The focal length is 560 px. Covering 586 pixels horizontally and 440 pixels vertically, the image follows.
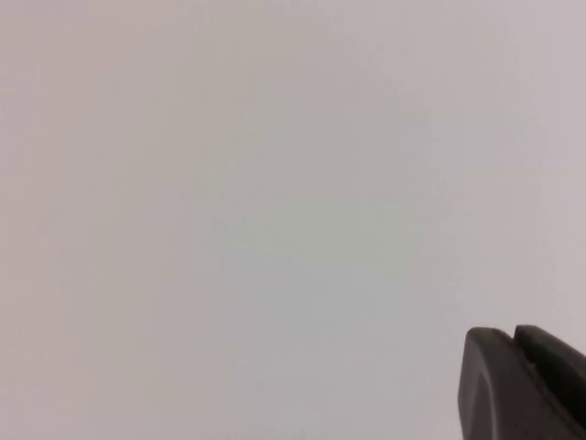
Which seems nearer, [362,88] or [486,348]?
[486,348]

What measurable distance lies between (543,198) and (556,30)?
0.155 m

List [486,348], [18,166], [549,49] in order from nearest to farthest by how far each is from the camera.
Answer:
[486,348] → [549,49] → [18,166]

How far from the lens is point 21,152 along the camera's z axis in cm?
55.8

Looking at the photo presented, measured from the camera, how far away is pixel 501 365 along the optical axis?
0.092 m

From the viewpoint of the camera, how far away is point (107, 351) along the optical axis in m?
0.579

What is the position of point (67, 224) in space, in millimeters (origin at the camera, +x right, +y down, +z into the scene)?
(-229, -2, 563)

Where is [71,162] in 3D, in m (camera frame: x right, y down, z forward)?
(-0.222, -0.063, 0.556)

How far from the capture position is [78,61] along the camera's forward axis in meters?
0.544

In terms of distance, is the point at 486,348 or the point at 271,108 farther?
the point at 271,108

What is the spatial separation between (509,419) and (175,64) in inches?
20.48

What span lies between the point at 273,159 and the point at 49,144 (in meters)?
0.222

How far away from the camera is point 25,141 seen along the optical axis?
1.825ft

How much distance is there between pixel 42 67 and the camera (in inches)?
21.51

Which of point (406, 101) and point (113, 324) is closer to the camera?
point (406, 101)

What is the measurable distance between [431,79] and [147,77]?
0.272 metres

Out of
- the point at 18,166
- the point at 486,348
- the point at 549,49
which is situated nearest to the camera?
the point at 486,348

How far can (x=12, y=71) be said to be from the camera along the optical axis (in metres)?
0.548

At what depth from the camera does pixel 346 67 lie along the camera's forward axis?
53.1 centimetres

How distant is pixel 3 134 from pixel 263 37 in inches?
10.81

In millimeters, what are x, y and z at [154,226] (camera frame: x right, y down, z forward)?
(-142, 0, 559)

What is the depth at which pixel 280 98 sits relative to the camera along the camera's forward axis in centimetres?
53.8

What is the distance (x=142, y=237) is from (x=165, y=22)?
8.27 inches
